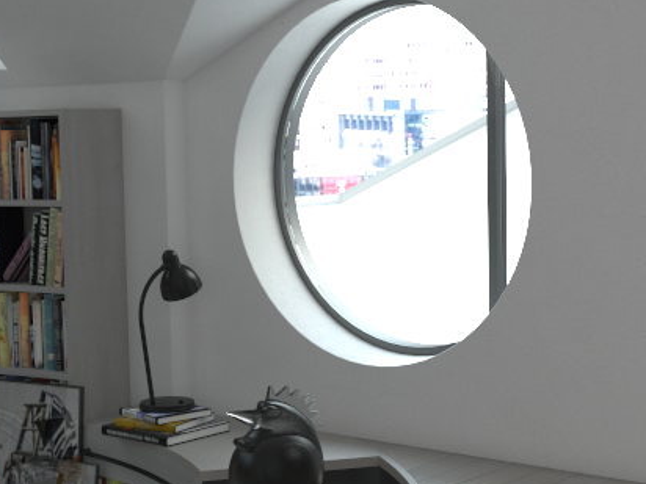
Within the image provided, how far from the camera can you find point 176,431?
18.3 feet

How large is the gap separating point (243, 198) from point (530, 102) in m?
1.51

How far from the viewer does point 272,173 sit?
6.14 metres

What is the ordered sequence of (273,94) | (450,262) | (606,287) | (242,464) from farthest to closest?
(450,262)
(273,94)
(606,287)
(242,464)

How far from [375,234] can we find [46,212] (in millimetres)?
19857

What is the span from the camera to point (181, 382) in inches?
242

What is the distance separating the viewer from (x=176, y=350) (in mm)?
6107

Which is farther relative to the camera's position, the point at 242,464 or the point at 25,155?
the point at 25,155

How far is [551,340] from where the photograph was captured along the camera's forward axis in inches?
197

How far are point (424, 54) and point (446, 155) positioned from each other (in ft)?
36.0

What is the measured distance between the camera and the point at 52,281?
238 inches

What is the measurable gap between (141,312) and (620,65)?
7.00 feet

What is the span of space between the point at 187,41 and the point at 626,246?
198cm

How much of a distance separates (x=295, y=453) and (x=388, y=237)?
69.6ft

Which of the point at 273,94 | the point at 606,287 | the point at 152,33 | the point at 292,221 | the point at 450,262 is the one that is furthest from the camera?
the point at 450,262

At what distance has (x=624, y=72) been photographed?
4759 millimetres

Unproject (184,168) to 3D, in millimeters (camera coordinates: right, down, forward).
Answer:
(-612, -325, 6109)

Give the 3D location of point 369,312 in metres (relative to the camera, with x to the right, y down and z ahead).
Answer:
(0.85, 1.31, 25.80)

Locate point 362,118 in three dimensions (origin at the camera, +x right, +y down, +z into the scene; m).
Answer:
(1.03, -3.20, 35.94)

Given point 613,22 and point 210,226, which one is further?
point 210,226

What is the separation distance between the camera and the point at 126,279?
245 inches

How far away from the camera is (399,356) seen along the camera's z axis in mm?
5718

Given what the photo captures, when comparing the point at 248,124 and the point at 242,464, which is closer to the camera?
the point at 242,464
